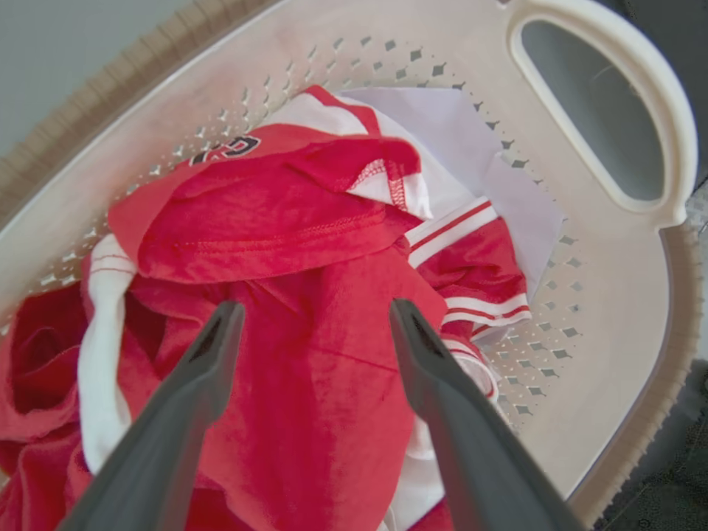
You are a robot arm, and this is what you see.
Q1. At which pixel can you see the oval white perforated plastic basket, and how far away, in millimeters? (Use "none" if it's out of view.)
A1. [608, 309], 193 millimeters

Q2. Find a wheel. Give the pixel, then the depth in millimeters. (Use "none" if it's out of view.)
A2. none

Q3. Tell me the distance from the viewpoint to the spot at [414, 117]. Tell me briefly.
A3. Looks like 216 millimeters.

